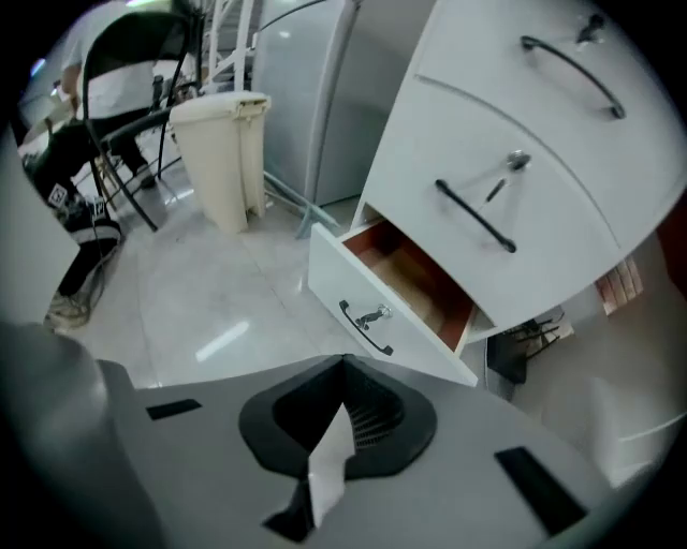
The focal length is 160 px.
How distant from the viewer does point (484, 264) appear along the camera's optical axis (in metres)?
0.155

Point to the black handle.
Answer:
(368, 338)

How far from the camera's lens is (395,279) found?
0.384 m

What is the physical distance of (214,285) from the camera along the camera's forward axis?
0.381m

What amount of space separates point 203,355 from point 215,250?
31.8 centimetres

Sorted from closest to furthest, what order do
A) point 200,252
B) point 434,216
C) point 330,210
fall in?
point 434,216 → point 200,252 → point 330,210

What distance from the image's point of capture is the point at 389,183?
0.646 ft

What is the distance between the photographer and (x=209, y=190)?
1.160ft

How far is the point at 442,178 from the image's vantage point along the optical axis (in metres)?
0.146

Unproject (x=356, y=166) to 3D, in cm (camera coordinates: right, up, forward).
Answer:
(4.6, 42.9, 55.4)

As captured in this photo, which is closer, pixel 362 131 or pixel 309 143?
pixel 309 143

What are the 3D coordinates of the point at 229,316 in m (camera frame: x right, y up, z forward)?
(-0.296, -0.102, 0.355)

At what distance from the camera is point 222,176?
32.4 centimetres

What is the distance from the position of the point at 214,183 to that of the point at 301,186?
26.8cm

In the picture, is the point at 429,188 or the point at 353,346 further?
the point at 353,346

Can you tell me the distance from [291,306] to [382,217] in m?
0.313

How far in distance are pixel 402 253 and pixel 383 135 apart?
1.040 feet

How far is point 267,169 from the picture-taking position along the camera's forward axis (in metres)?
0.595
